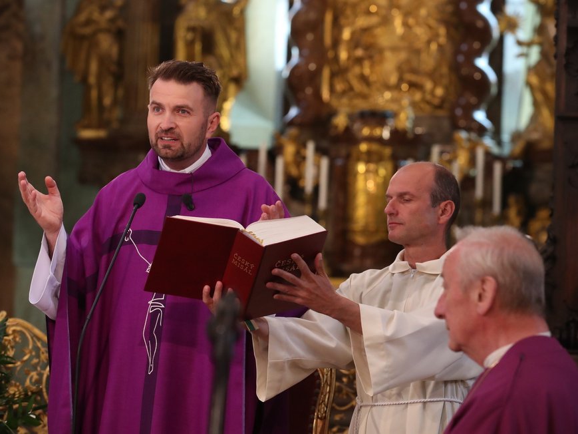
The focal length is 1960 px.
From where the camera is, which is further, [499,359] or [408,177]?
[408,177]

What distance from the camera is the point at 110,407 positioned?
7.46 meters

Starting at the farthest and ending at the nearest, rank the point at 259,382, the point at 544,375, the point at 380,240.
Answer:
the point at 380,240
the point at 259,382
the point at 544,375

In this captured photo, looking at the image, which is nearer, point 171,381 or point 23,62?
point 171,381

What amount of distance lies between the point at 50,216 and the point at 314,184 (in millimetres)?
10839

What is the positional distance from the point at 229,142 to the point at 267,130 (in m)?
1.62

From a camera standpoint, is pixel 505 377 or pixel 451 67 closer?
pixel 505 377

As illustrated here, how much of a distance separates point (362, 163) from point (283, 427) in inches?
384

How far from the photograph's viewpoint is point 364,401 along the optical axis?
7.33 m

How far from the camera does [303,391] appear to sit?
28.1ft

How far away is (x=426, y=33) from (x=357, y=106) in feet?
3.19

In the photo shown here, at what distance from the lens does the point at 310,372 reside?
7355 mm

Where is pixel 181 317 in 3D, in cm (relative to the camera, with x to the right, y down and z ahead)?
(-41, 38, 747)

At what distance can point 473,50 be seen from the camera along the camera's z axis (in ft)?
63.2

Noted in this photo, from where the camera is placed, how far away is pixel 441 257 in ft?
23.8

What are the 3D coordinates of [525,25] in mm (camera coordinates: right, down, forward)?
(2409, -1951, 19972)

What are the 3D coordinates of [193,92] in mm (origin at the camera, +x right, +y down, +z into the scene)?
(-360, -472, 7420)

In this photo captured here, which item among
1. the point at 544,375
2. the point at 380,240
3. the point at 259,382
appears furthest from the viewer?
the point at 380,240

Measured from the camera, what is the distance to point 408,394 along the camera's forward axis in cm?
716

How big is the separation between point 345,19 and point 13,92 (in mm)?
3290

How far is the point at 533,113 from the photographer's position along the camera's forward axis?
18.9 meters

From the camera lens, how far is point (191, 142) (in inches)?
295

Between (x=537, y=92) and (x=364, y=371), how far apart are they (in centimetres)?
1176
